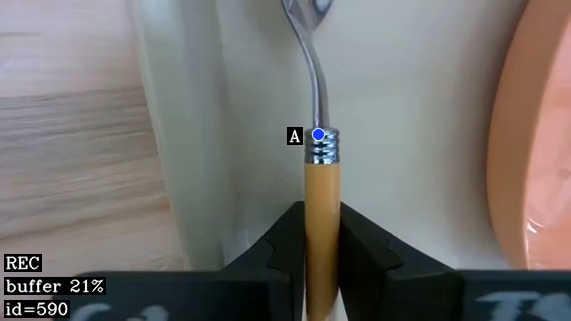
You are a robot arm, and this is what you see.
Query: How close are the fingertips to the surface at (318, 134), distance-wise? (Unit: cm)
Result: 4.0
